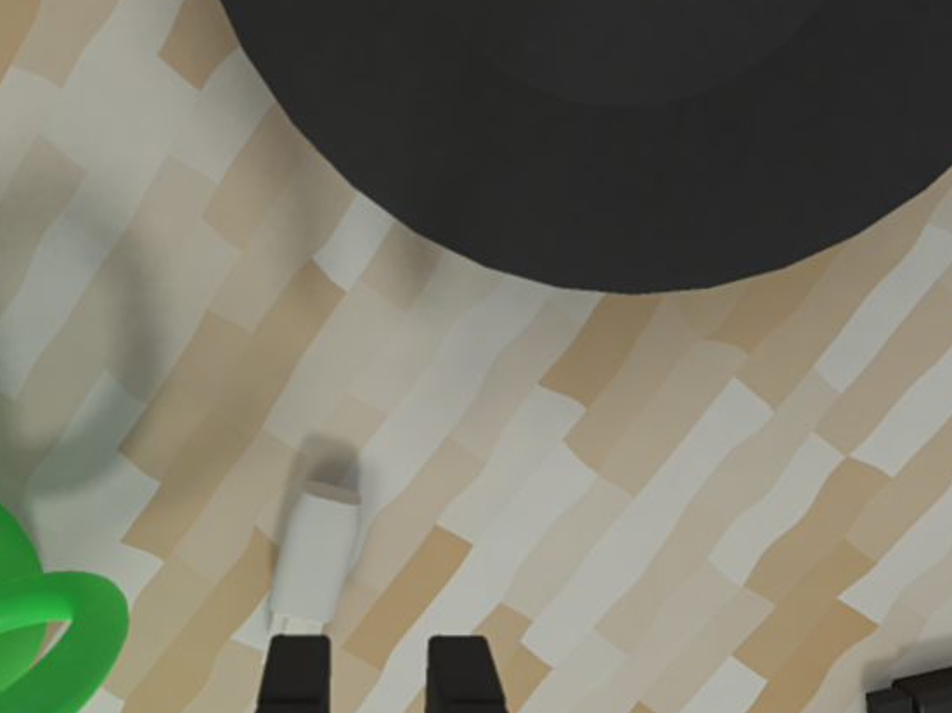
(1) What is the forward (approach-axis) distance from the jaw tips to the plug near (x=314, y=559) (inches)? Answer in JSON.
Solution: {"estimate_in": 1.9}
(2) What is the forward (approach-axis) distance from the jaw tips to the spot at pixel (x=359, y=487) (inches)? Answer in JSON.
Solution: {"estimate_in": 2.4}
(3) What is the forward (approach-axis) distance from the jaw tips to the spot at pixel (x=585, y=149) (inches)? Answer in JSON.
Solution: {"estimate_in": 2.2}
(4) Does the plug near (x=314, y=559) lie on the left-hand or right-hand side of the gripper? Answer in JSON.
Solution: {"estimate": "left"}
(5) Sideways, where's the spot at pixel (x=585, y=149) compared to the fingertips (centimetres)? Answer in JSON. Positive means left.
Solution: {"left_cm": -4.4}
